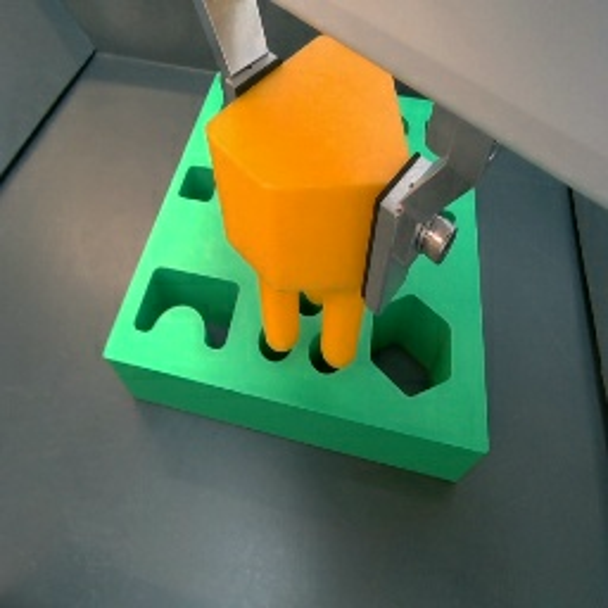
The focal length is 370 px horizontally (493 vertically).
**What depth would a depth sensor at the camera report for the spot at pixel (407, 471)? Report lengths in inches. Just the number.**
9.5

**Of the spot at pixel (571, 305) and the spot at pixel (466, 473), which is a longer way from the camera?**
spot at pixel (571, 305)

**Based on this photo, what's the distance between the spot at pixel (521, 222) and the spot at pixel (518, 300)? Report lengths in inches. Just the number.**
2.6

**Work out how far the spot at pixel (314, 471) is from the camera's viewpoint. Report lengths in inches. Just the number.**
9.6

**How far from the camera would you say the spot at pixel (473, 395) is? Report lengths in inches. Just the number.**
8.3

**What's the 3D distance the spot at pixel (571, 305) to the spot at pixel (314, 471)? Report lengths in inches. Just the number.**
9.0

